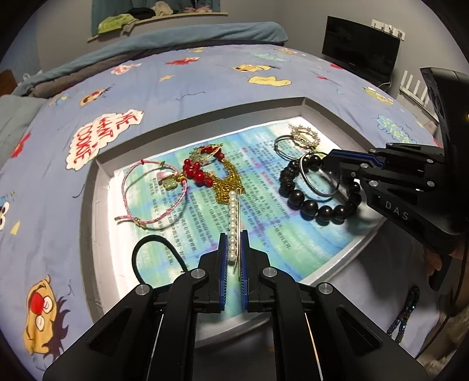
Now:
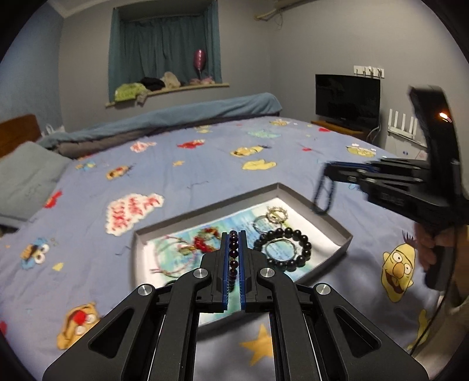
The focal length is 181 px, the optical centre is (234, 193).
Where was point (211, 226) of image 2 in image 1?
[211, 144]
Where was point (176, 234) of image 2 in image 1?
[156, 157]
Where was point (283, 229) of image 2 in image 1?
[320, 157]
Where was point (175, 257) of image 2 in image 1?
[154, 194]
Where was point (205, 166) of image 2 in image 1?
[200, 79]
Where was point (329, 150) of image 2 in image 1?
[346, 85]
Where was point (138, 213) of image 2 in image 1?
[107, 135]
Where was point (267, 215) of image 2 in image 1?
[292, 136]
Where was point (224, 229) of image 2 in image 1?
[230, 149]
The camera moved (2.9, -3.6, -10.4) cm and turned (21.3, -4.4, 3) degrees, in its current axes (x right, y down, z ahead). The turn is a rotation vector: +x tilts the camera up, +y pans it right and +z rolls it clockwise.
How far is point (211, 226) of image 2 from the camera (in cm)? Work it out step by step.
In image 1: (211, 144)
Lens distortion: small
Corrected for the turn = (211, 144) rotated by (-21.3, 4.4, -3) degrees = (225, 213)
Parallax in x = 225 - 211 = 14 px
Pixels from centre = 225 - 234 = -9 px
Depth = (focal length * move right - pixels from centre * move ahead) / parallax = (181 * 2.9 - (-9) * (-10.4)) / 14 = (524.9 - 93.6) / 14 = 431.3 / 14 = 30.8 cm
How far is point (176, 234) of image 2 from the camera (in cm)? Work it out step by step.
In image 1: (156, 157)
Lens distortion: too large to triangulate
Depth ~ 30.1 cm
